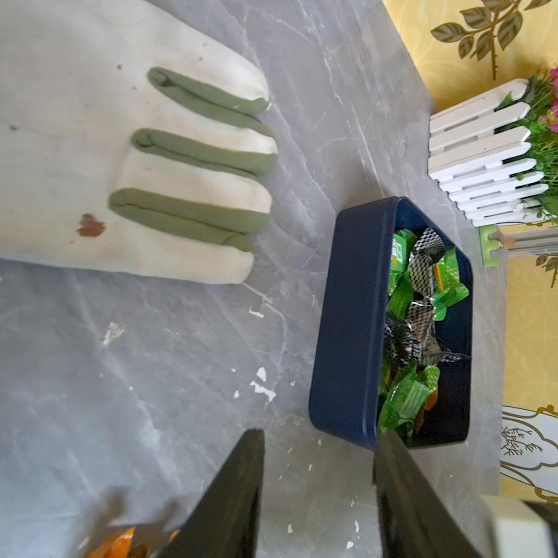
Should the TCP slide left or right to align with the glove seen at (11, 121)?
left
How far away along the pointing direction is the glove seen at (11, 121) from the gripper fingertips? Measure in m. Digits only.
0.076
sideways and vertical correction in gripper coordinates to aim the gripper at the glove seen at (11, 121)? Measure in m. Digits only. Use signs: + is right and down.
-0.123, -0.082
